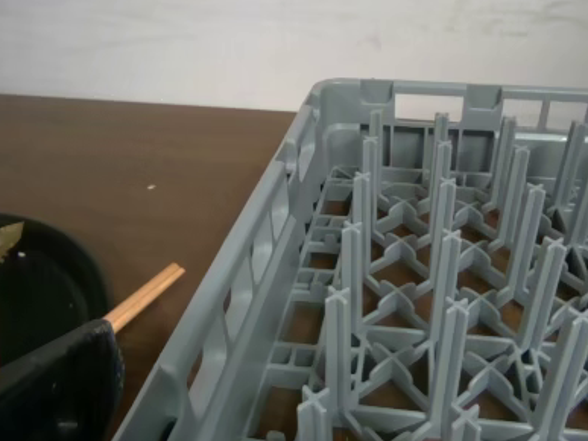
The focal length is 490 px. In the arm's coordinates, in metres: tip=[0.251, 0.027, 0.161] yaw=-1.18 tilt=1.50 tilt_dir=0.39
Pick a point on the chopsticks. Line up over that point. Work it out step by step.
Chopsticks: at (145, 294)
Spot straight below the gripper: below the image
Gap right in the image ≈ -0.131 m
Gap up in the image ≈ 0.163 m
Image right, in the arm's axes = (cos(yaw), sin(yaw)) = (cos(-1.18), sin(-1.18)) = (0.381, -0.925)
Image up, in the arm's axes = (-sin(yaw), cos(yaw)) = (0.925, 0.381)
Move = gap right · image right + gap up · image up = -0.131 · (0.381, -0.925) + 0.163 · (0.925, 0.381) = (0.101, 0.183) m
New position = tip + move = (0.251, 0.027) + (0.101, 0.183) = (0.352, 0.210) m
Length of the move = √(0.101² + 0.183²) = 0.209 m
Lined up before the move (within 0.02 m)? 0.209 ≥ 0.02, so no
